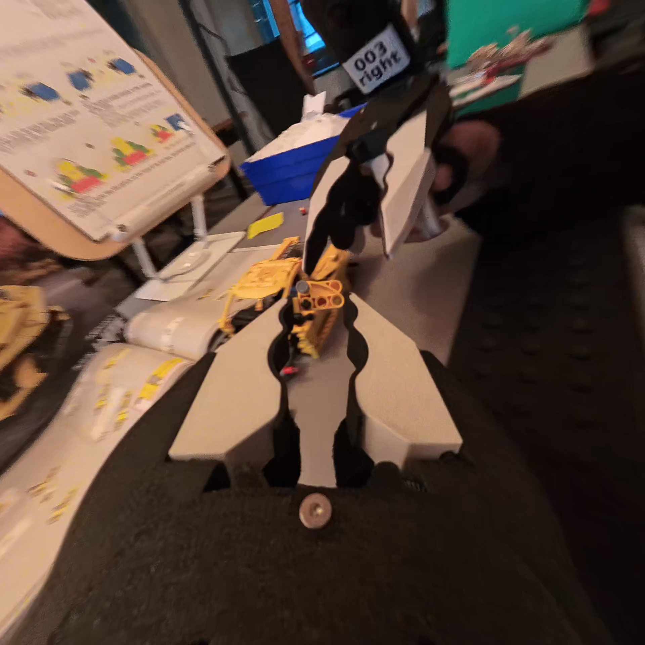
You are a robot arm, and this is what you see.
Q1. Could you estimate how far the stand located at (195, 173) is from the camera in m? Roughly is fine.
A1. about 0.47 meters

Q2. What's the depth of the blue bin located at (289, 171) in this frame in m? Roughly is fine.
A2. about 0.57 meters

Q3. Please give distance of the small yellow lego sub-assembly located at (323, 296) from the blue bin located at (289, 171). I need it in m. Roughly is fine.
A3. about 0.53 meters

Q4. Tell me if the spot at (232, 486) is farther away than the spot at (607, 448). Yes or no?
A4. no

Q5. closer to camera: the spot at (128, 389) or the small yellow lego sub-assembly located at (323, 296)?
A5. the small yellow lego sub-assembly located at (323, 296)

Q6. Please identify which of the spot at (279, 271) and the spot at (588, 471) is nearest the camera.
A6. the spot at (588, 471)

